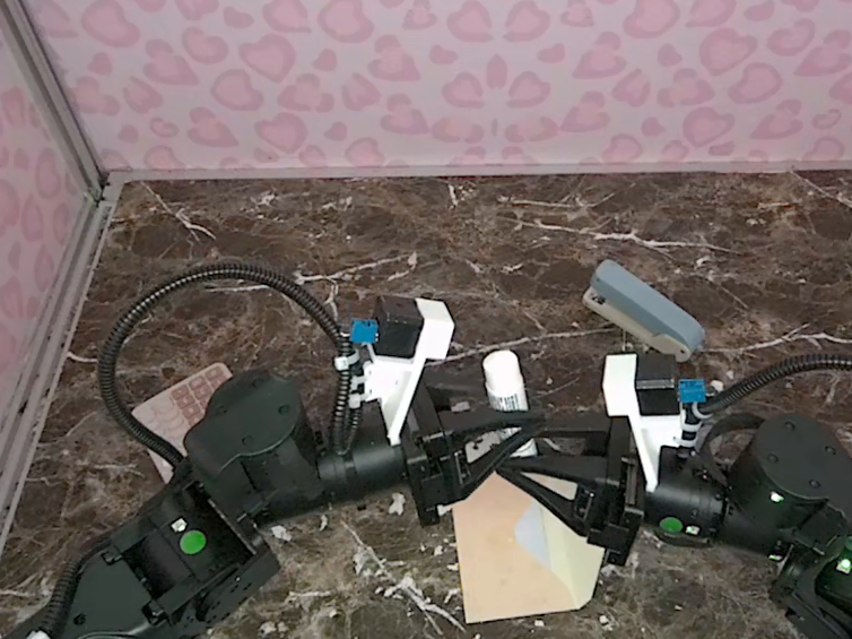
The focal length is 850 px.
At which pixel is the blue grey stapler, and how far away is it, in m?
(615, 293), 1.032 m
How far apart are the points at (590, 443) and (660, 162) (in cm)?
73.5
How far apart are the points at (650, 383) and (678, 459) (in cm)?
9.4
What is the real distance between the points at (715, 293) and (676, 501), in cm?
56.5
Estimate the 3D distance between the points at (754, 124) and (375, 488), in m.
0.883
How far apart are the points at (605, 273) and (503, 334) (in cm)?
14.7
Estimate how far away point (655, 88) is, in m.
1.167
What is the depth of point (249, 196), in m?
1.211
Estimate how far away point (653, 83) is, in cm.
115.9
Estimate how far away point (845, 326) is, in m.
1.062
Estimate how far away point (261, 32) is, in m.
1.091
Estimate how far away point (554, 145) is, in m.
1.234
